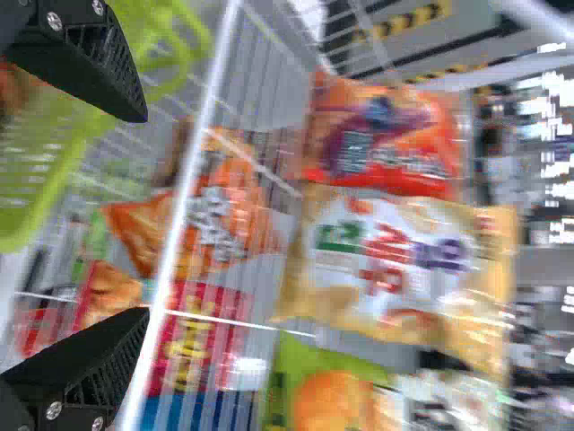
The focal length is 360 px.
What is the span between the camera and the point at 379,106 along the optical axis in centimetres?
43.9

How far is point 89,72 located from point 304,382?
32.0cm

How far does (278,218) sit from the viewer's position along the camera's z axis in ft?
1.88

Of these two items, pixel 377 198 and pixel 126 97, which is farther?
pixel 377 198

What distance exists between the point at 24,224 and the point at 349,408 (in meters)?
0.32

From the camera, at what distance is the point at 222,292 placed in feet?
1.79

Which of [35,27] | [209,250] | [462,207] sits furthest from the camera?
[209,250]

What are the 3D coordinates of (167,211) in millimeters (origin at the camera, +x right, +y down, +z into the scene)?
(-177, -3, 507)

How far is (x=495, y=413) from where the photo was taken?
0.31 meters

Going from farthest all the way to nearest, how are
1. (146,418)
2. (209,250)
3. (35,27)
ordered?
(209,250) > (146,418) > (35,27)

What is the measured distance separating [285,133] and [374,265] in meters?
0.32

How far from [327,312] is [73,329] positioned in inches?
13.29

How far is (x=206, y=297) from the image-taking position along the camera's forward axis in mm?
528

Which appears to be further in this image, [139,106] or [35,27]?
[139,106]

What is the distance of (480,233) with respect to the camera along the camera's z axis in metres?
0.36

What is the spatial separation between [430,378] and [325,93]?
35.0cm

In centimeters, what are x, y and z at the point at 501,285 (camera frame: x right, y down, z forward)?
(20.4, 7.0, 34.0)

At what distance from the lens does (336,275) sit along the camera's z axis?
0.37 metres

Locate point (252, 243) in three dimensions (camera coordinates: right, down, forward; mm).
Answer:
(-59, 47, 544)

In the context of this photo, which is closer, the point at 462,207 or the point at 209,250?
the point at 462,207

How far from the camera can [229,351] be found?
1.684ft

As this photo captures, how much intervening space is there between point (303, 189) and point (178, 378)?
301 millimetres

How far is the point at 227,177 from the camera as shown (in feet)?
1.72
